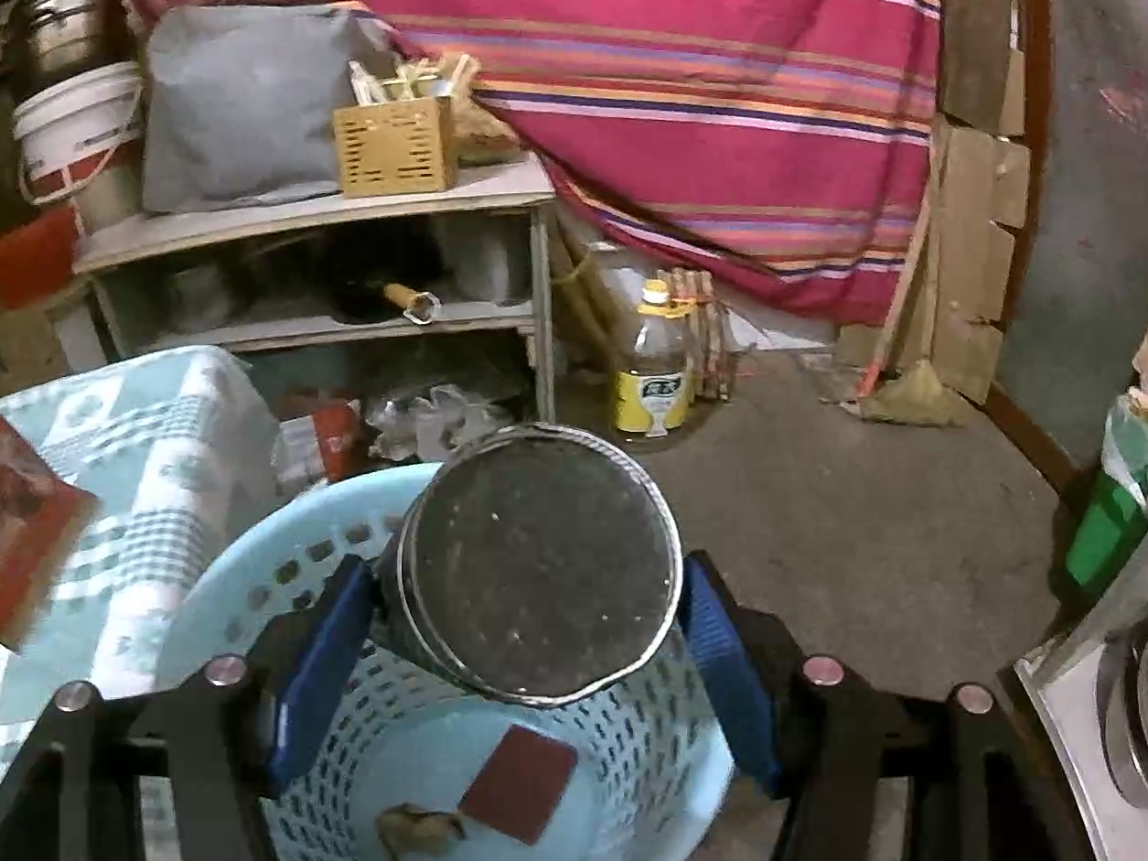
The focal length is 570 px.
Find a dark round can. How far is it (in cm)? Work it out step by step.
Pixel: (539, 569)
Endpoints: (413, 503), (669, 629)
Size in the image = √((669 - 413)² + (629 - 503)²) = 285 px
Physical size ≈ 5.6 cm
Distance = focal length × physical size / size in the image = 570 × 5.6 / 285 = 11.2 cm
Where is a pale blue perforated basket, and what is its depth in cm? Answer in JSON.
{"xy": [217, 616], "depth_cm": 22.9}
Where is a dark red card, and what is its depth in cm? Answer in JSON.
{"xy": [520, 785], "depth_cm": 35.2}
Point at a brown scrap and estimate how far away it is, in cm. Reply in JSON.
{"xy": [420, 831], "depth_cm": 31.1}
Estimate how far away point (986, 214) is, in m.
0.978
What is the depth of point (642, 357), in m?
1.026
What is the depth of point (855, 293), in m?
1.210
